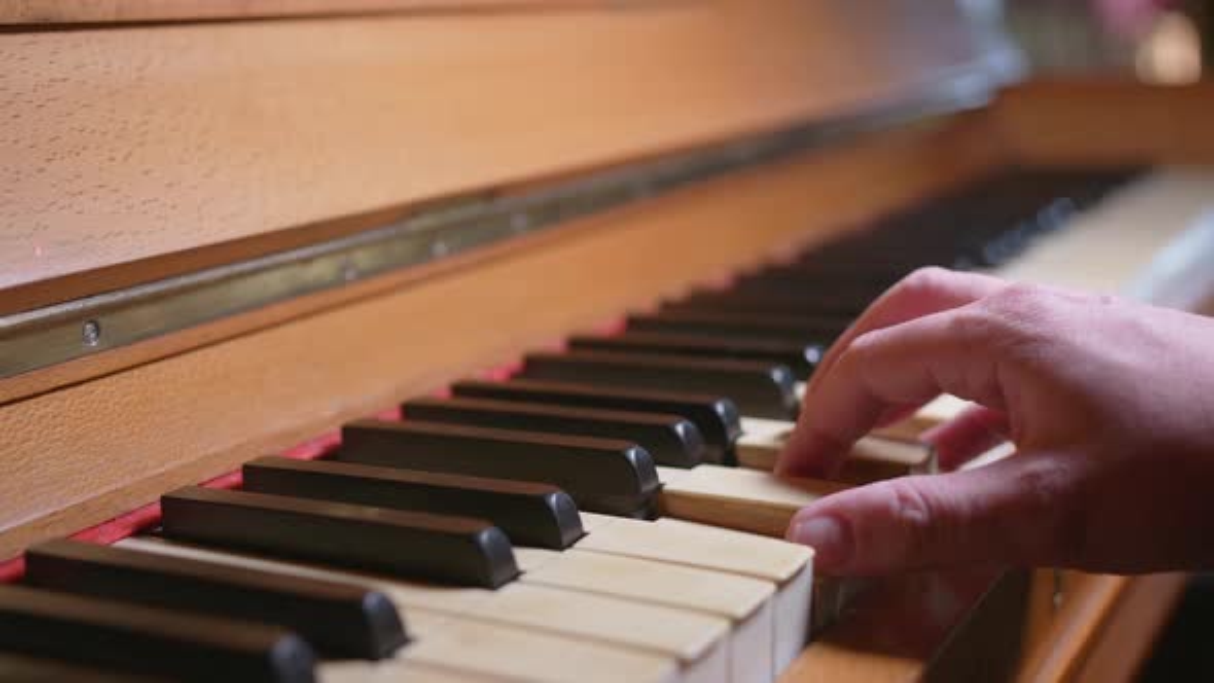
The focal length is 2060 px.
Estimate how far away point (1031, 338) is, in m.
0.47
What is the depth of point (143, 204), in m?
0.48
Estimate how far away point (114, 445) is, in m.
0.47
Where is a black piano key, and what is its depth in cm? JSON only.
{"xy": [223, 595], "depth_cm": 41.3}
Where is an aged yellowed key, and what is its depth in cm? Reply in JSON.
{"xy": [721, 560], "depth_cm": 43.8}
